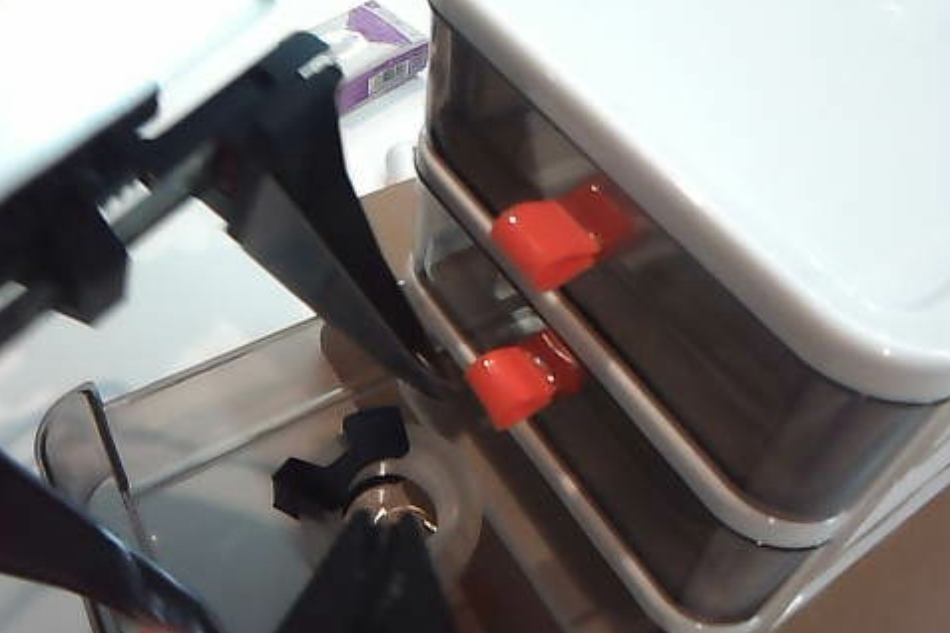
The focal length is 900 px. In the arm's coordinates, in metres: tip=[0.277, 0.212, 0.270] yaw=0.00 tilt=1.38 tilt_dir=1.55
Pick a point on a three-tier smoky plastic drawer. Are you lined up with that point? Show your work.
Three-tier smoky plastic drawer: pixel (759, 140)
Spot straight below the gripper: (382, 574)
Gap right in the image ≈ 0.058 m
Gap up in the image ≈ 0.080 m
Image right, in the arm's axes = (cos(yaw), sin(yaw)) = (cos(0.00), sin(0.00)) = (1.000, 0.000)
Image up, in the arm's axes = (-sin(yaw), cos(yaw)) = (0.000, 1.000)
Move = gap right × image right + gap up × image up = 0.058 × (1.000, 0.000) + 0.080 × (0.000, 1.000) = (0.058, 0.080) m
Goal = tip + move = (0.277, 0.212) + (0.058, 0.080) = (0.335, 0.292) m
Length of the move = √(0.058² + 0.080²) = 0.099 m
Lined up (within 0.02 m)? 0.099 ≥ 0.02, so no
